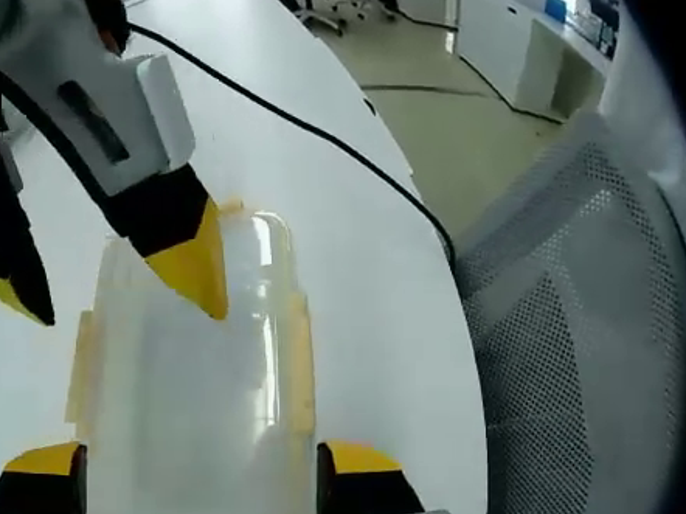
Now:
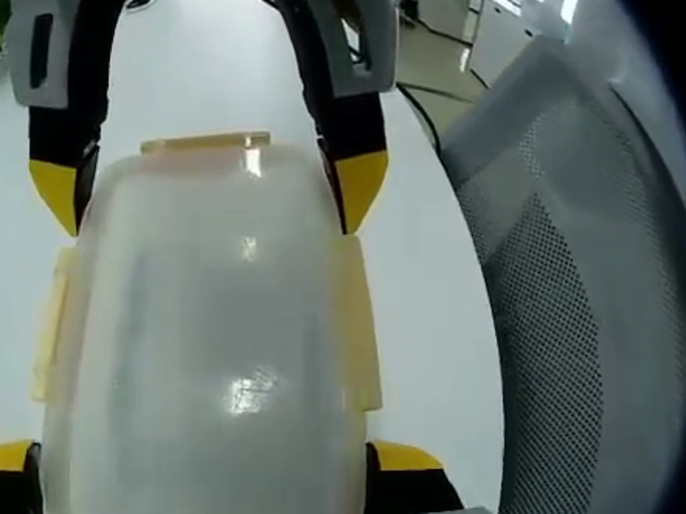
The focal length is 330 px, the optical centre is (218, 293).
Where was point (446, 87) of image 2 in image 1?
[435, 82]
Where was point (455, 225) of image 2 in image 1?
[460, 373]
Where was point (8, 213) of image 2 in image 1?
[10, 376]
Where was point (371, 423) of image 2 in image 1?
out of view
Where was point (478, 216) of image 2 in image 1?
[490, 332]
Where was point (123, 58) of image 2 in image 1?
hidden
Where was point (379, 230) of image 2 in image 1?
[376, 404]
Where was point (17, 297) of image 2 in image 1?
hidden
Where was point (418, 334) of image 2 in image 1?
hidden
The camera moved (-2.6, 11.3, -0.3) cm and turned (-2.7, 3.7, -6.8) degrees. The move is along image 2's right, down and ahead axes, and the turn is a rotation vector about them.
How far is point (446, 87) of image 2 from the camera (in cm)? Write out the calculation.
Match in image 1: (435, 82)
Lens distortion: too large to triangulate
Estimated depth ≈ 154.0 cm
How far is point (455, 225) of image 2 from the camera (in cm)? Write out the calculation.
Match in image 1: (460, 373)
Lens distortion: too large to triangulate
Estimated depth ≈ 19.0 cm
